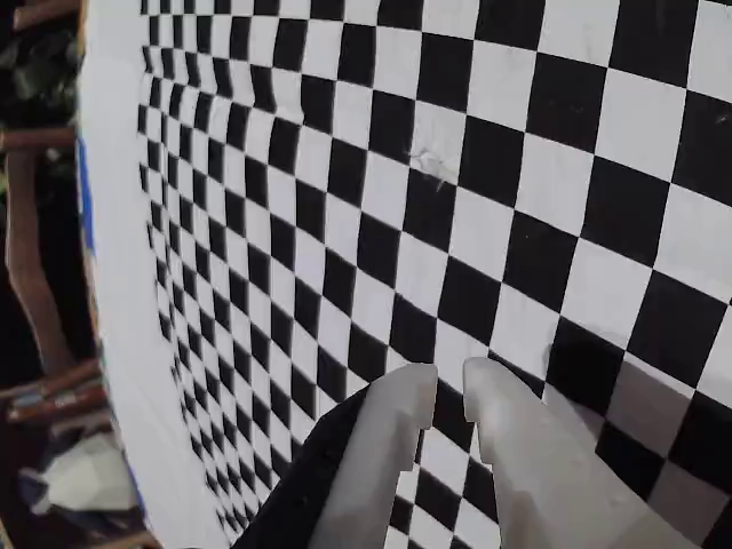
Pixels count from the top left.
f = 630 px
[request] How far into the scene is point (709,312), counting from the camera in metres? Format: JSON
[reply] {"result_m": 0.119}
[request] Point to a checkered cloth. Format: JSON
[reply] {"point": [482, 160]}
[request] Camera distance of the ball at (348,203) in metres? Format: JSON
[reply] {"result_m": null}
